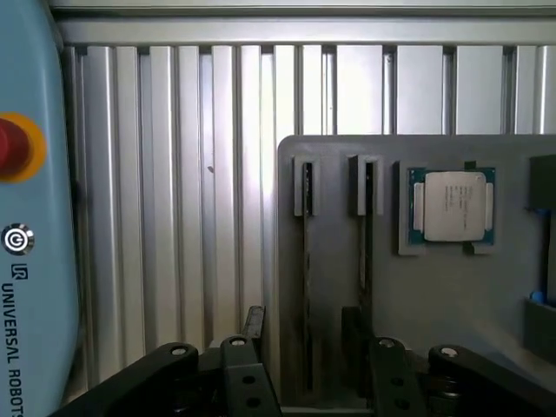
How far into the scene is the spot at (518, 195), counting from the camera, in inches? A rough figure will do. 9 inches
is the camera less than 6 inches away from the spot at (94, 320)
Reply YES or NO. NO
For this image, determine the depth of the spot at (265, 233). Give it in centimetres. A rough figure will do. 23 centimetres
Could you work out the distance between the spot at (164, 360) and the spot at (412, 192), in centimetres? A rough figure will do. 17 centimetres
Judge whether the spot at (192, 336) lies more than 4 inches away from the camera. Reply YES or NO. YES
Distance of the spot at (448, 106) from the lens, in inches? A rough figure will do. 9 inches
